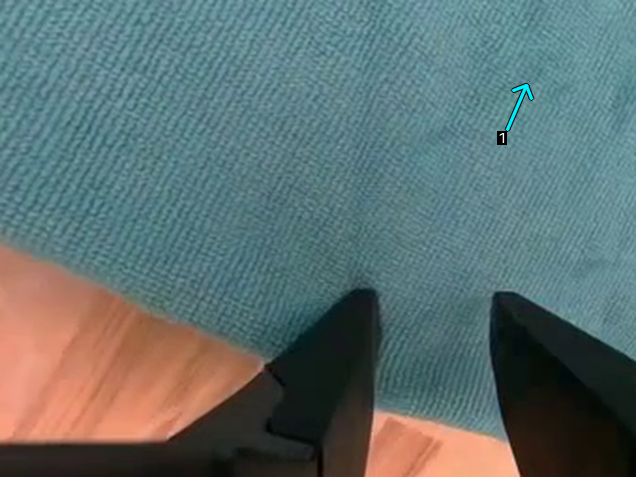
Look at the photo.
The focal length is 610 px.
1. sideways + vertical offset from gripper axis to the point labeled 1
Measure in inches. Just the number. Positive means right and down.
+0.7, -1.6
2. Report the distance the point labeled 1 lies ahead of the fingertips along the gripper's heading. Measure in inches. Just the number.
0.9
